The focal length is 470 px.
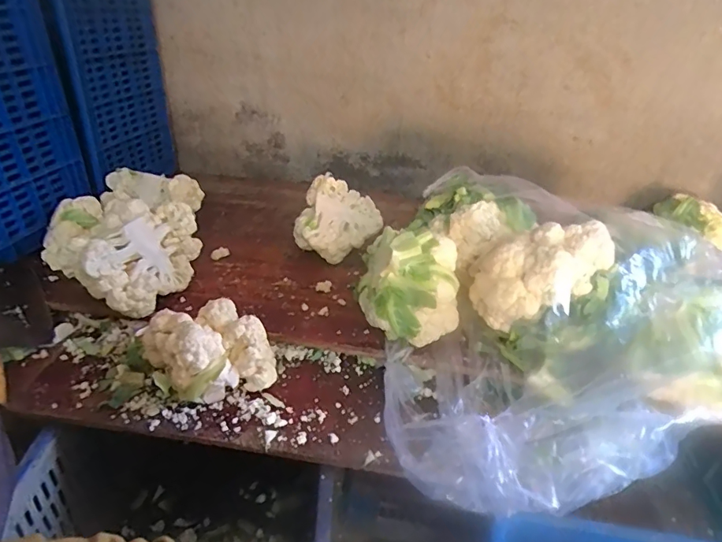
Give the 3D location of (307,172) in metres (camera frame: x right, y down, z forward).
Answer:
(-0.135, -0.245, 1.178)

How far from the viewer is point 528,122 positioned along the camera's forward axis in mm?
1073

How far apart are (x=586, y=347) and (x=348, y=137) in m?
0.766

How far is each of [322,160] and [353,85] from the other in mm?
201

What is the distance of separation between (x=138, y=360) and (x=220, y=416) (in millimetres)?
152

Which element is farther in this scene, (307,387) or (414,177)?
(414,177)

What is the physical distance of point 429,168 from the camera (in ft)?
3.783

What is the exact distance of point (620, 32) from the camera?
96.5 centimetres

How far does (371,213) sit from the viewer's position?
0.901 metres

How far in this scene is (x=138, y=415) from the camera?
1.917 feet

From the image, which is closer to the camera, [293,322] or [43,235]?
[293,322]

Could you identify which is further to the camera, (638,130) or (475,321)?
(638,130)

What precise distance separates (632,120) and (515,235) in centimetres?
57.9

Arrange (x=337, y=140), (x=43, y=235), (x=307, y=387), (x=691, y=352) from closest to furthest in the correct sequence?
1. (x=691, y=352)
2. (x=307, y=387)
3. (x=43, y=235)
4. (x=337, y=140)

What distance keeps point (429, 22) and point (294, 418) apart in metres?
0.817

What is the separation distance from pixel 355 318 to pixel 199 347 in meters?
0.255

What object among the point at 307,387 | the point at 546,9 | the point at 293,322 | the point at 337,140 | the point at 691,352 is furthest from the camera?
the point at 337,140

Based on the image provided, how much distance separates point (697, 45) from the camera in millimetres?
931

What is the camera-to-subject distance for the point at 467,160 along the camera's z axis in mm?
1135

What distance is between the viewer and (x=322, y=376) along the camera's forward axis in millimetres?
651

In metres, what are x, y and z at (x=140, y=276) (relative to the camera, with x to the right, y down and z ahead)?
(-0.323, 0.009, 0.693)

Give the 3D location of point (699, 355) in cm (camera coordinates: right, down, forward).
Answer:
(37.8, 9.5, 52.7)

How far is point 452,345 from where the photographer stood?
26.80 inches
